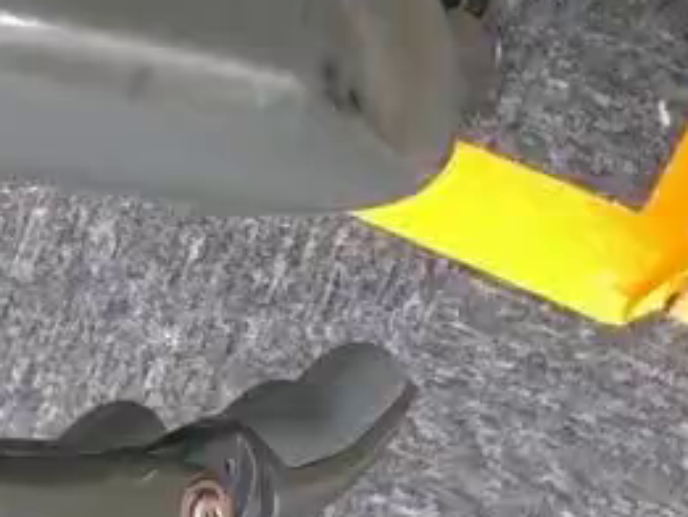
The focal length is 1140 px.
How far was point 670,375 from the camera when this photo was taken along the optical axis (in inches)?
25.57

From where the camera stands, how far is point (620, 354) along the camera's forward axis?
2.136ft

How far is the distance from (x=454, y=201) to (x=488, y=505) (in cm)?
17.0

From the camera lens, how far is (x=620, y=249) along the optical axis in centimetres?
64.9

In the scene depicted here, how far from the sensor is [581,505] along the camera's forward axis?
0.656 metres

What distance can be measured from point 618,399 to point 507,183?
0.130 meters

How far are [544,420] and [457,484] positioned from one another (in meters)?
0.059

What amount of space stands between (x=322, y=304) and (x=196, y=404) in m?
0.096

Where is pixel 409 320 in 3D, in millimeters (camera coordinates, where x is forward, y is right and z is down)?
(660, 34, 35)

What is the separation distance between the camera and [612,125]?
0.648 metres

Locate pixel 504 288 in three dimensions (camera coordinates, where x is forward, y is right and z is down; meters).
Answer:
(0.655, 0.084, 0.017)

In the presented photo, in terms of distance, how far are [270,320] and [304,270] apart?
0.116 ft

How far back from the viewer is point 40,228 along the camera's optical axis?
26.75 inches

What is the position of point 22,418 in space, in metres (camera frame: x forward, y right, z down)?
(0.684, -0.199, 0.099)

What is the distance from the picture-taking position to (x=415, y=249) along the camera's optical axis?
659 millimetres

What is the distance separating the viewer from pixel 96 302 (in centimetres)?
67.8

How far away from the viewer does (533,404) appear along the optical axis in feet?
2.153
